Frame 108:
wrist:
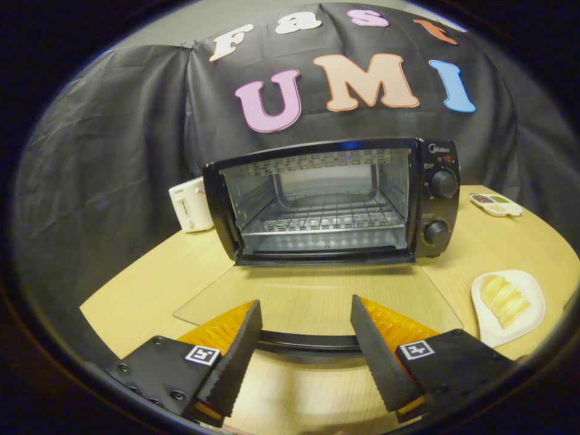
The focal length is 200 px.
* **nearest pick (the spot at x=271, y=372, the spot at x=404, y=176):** spot at x=271, y=372
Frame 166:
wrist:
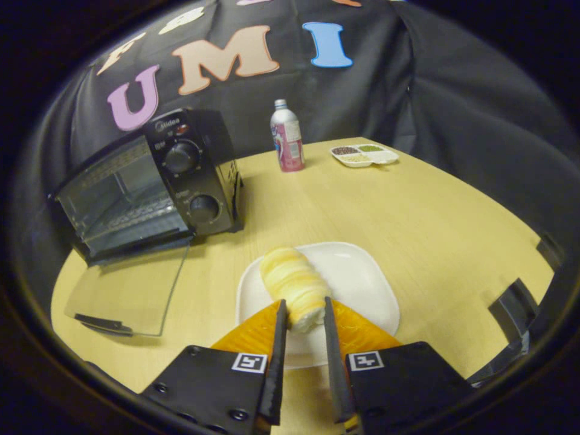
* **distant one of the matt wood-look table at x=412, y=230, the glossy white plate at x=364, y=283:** matt wood-look table
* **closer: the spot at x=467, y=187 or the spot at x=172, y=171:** spot at x=172, y=171
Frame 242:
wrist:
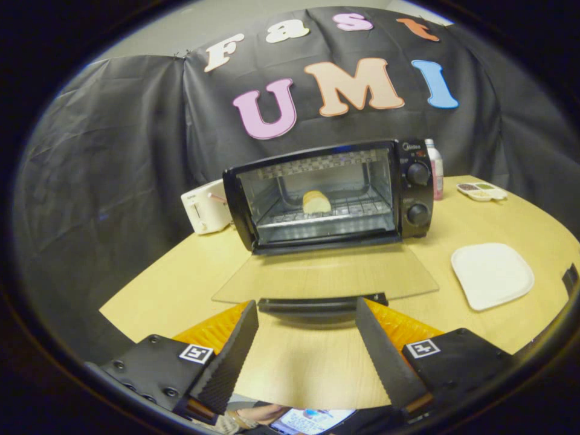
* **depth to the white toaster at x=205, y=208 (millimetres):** 596
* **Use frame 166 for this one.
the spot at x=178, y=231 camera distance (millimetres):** 254
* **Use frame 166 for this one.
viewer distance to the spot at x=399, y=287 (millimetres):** 160
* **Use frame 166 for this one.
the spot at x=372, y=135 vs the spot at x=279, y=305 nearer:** spot at x=279, y=305
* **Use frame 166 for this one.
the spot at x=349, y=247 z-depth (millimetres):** 205
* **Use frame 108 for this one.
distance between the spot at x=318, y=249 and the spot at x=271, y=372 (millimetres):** 210
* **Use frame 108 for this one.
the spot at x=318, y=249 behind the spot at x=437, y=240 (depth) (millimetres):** 90
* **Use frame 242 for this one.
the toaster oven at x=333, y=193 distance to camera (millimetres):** 519
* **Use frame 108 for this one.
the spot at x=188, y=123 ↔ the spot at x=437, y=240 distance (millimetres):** 1140
